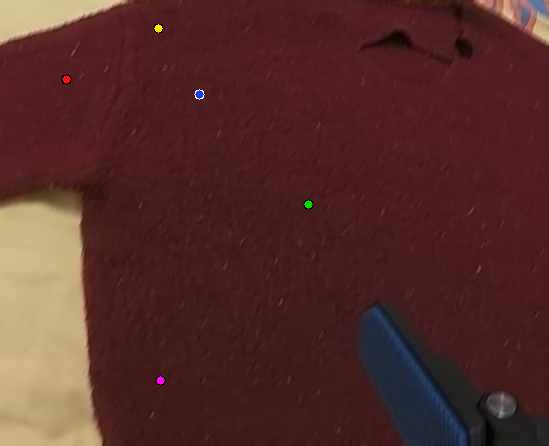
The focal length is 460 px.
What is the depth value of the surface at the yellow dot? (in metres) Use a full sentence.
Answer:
The photo places the surface at the yellow dot at a depth of 0.354 metres.
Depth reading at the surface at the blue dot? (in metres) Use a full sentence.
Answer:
Measured from the camera, the surface at the blue dot is 0.342 metres away.
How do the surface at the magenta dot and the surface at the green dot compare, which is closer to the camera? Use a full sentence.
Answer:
In the comparison between the surface at the magenta dot and the surface at the green dot, the closer to the camera is the surface at the magenta dot.
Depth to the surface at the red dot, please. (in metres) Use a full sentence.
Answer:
By my estimate, the surface at the red dot is 0.328 metres from the camera.
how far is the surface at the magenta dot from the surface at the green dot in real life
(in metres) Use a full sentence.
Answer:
The Euclidean distance from the surface at the green dot to the surface at the magenta dot measures 0.154 metres.
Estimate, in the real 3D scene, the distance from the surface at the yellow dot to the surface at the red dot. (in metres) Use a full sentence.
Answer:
In the real scene, the surface at the yellow dot and the surface at the red dot are separated by 0.090 metres, point to point.
